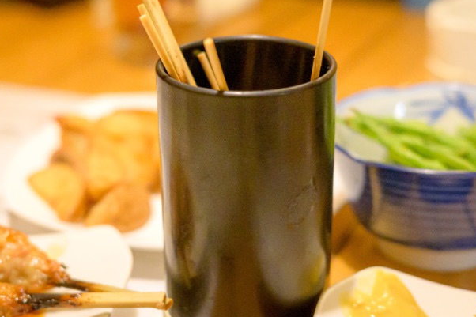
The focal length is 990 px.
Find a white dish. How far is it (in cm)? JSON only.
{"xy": [47, 147], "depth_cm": 57.5}
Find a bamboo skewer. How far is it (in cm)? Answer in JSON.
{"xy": [98, 300], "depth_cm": 41.0}
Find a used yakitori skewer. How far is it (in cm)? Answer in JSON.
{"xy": [323, 31], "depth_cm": 39.2}
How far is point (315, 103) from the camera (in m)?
0.39
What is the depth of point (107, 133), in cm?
56.1
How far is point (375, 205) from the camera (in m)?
0.46
